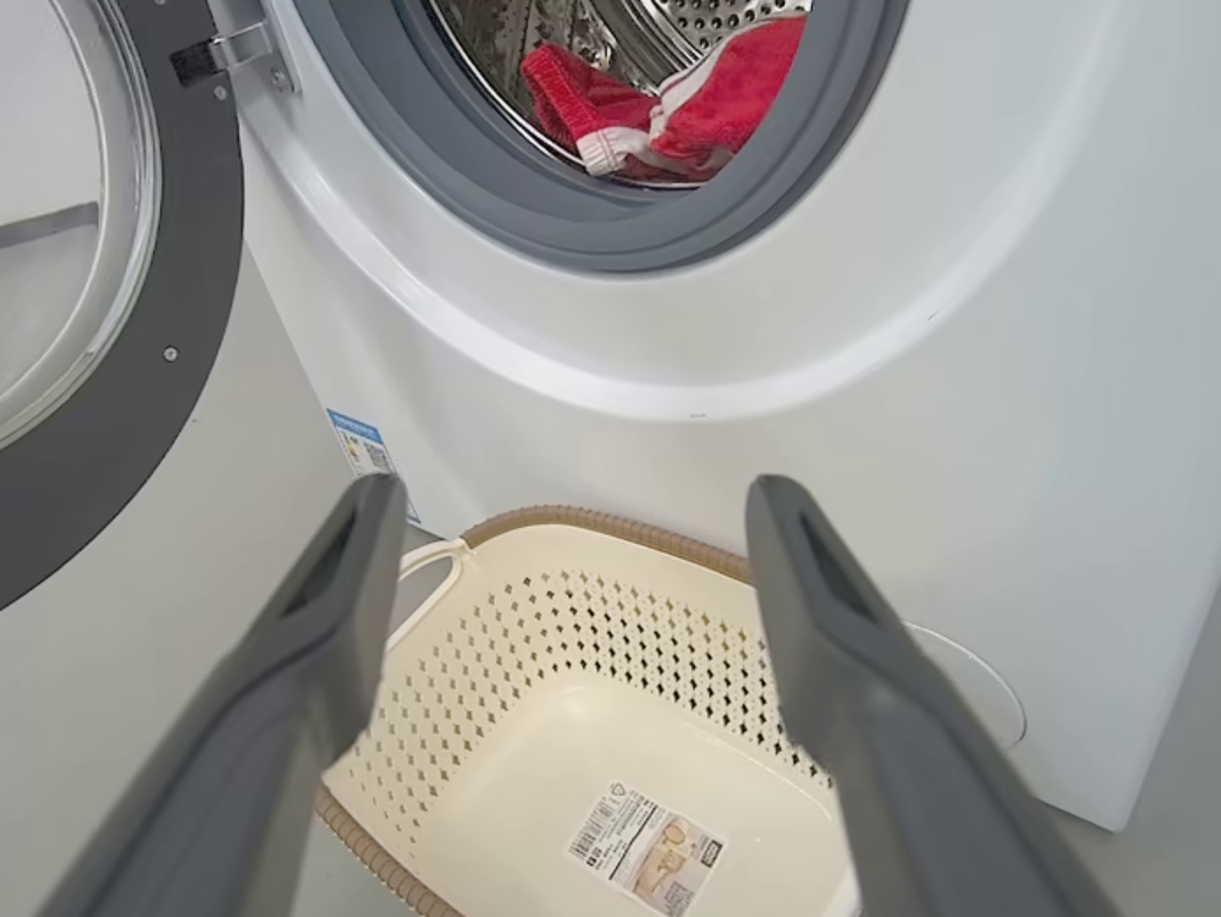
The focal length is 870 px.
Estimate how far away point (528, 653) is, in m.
0.604
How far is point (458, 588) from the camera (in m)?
0.554
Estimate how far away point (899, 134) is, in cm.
31.8
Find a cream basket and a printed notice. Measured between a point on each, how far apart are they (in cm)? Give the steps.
Cream basket: at (576, 741), depth ~ 58.4 cm
Printed notice: at (646, 847), depth ~ 51.4 cm
Difference in the image plane ~ 5.5 cm
Depth difference = 58.4 - 51.4 = 7.0 cm
Distance = sqrt(difference in the image plane**2 + depth difference**2) = sqrt(5.5**2 + 7.0**2) = 8.9 cm
